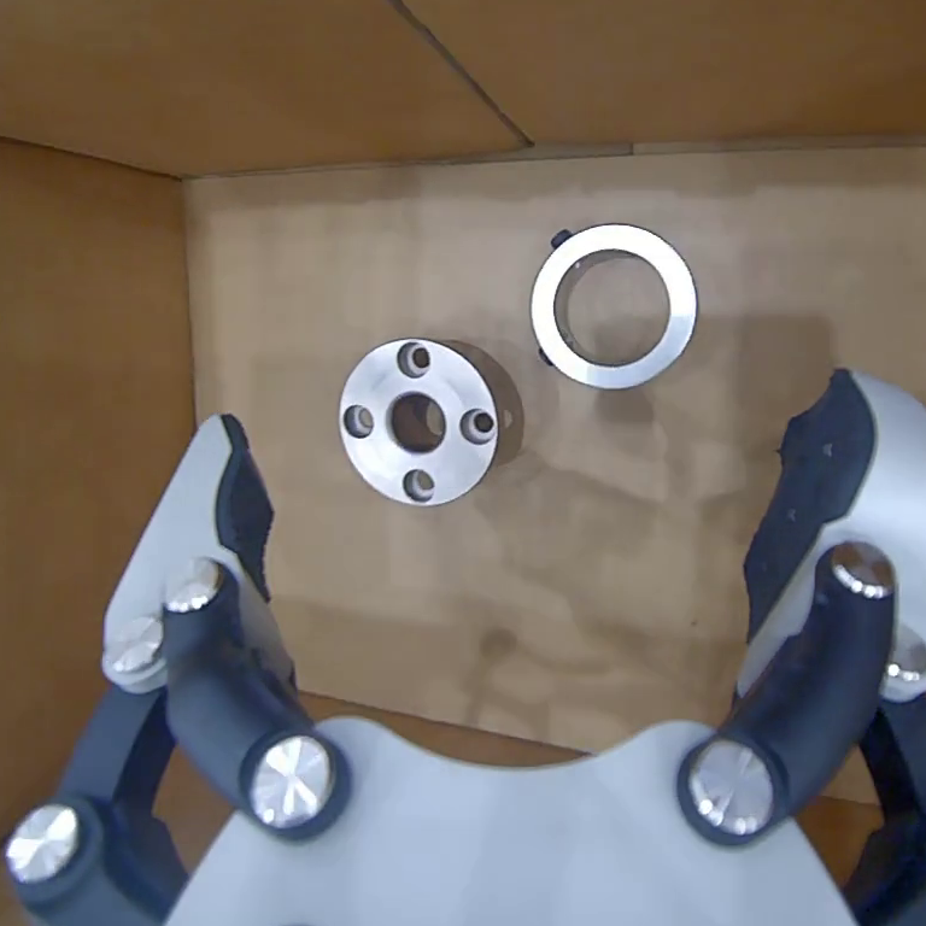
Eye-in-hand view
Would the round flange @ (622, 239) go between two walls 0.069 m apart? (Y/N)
Y.

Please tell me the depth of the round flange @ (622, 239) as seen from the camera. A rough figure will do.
~0.17 m.

